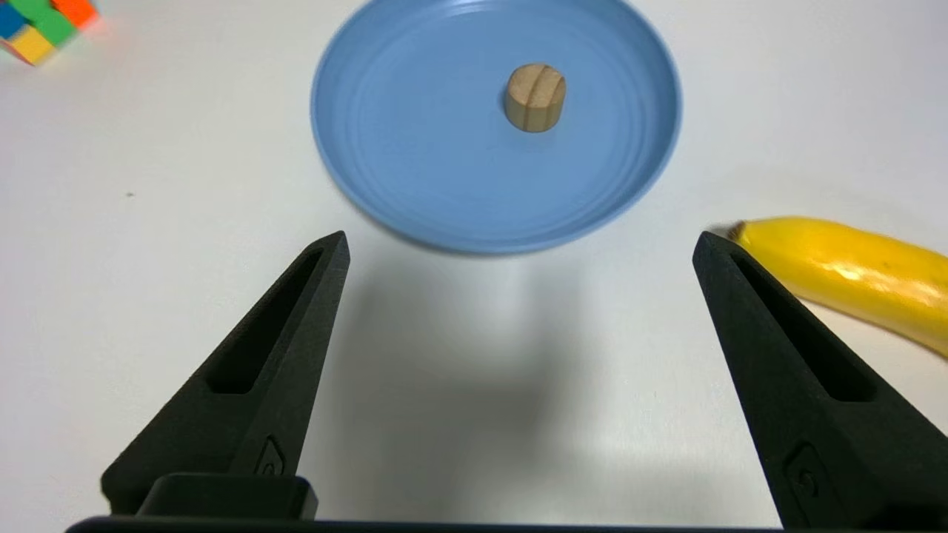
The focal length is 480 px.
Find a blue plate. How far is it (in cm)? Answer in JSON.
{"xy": [482, 187], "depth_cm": 26.4}
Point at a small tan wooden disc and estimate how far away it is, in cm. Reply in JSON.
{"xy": [535, 98], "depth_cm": 25.8}
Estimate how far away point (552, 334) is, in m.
0.233
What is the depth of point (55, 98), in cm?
30.4
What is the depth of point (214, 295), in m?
0.245
